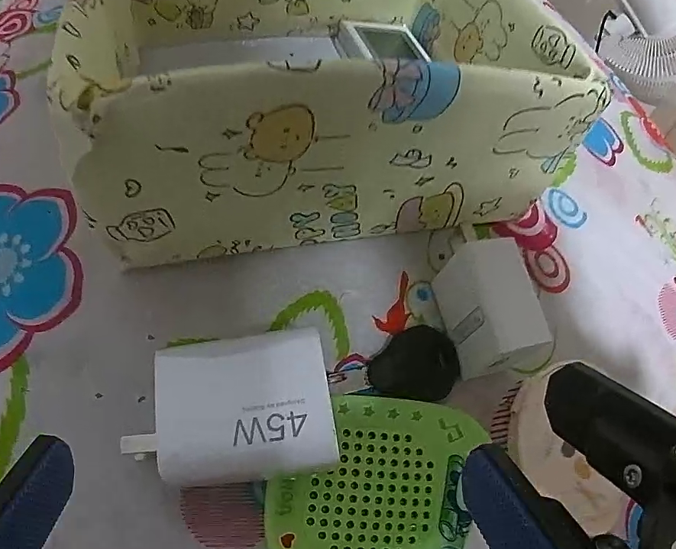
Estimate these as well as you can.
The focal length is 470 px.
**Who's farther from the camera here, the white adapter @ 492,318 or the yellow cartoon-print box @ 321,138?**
The white adapter

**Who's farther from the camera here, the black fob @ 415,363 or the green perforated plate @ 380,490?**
The black fob

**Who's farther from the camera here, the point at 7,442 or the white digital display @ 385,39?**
The white digital display @ 385,39

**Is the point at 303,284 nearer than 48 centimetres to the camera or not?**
Yes

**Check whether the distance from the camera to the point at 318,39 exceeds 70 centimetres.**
No

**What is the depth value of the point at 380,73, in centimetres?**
12.0 centimetres

